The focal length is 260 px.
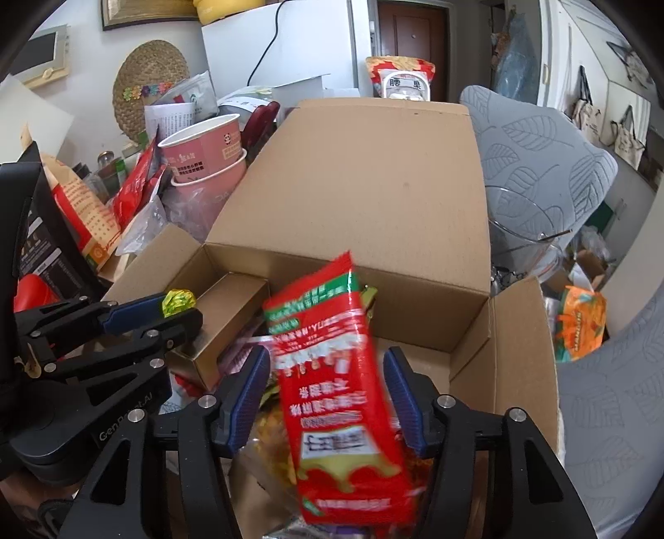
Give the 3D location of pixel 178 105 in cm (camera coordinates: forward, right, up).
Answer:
(25.6, -21.3, 25.7)

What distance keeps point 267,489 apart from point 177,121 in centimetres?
43.9

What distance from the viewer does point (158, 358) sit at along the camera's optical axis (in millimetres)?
97

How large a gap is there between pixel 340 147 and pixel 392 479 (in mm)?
258

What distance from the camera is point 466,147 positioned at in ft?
0.653

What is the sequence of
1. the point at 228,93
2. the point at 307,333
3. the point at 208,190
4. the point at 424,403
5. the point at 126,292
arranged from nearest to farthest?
the point at 424,403 < the point at 307,333 < the point at 126,292 < the point at 208,190 < the point at 228,93

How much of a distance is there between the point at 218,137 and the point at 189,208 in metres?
0.071

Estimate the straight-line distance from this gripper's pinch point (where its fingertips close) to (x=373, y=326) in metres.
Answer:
0.093

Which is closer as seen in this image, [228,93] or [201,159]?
[201,159]

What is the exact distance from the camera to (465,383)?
153 millimetres

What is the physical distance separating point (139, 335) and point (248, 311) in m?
0.094

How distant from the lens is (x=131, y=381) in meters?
0.077

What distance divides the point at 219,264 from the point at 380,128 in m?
0.212

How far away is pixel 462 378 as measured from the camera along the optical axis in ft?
0.538

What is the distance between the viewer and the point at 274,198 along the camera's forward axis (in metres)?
0.212

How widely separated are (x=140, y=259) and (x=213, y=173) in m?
0.104

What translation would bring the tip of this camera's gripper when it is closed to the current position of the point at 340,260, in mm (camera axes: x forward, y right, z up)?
(2, 6, 48)

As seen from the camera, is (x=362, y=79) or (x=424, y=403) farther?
(x=362, y=79)

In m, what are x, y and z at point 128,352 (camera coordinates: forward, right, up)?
(0.087, -0.089, -0.031)

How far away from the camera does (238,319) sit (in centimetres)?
17.9

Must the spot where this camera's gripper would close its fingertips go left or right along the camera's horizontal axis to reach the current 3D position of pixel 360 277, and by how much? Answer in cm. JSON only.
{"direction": "right", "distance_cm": 2.3}

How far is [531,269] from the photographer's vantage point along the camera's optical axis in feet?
0.582

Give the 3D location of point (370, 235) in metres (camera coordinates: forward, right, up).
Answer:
(0.179, 0.032, 0.034)

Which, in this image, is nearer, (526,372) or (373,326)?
(526,372)

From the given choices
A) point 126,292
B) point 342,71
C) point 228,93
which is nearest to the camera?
point 126,292

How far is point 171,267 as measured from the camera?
7.11 inches

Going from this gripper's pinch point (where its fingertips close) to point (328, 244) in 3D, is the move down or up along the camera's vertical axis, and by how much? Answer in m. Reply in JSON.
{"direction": "up", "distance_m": 0.064}
